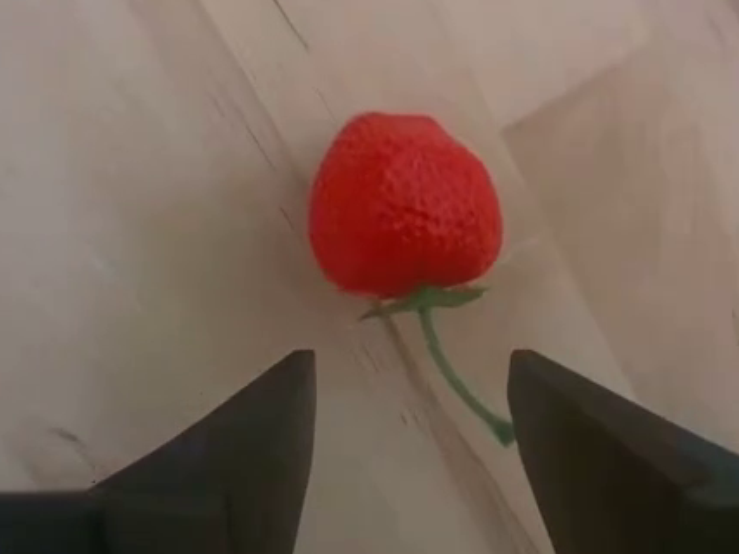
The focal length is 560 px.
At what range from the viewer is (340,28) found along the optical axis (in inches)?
4.94

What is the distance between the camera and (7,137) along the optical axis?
4.66 inches

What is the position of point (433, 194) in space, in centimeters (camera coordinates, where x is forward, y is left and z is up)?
(10.0, -1.1, 1.5)

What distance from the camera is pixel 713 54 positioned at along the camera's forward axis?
5.50 inches

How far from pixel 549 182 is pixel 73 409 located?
125 millimetres

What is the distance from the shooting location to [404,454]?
0.465 ft

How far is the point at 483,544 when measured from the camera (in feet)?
0.487

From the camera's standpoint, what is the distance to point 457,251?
0.103 metres

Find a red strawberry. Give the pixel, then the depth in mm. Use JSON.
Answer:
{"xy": [404, 203], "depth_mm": 99}

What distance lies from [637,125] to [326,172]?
0.084m

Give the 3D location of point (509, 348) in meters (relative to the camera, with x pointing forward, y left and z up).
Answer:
(0.142, -0.035, -0.018)

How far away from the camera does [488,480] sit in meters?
0.146

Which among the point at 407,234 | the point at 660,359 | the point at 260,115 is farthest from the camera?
the point at 660,359

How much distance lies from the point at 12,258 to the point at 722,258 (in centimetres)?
17.4

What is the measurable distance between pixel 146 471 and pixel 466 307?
9.2 cm

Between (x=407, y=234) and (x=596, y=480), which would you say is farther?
(x=407, y=234)

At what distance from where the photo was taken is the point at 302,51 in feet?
0.410

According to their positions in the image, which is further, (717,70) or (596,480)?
(717,70)
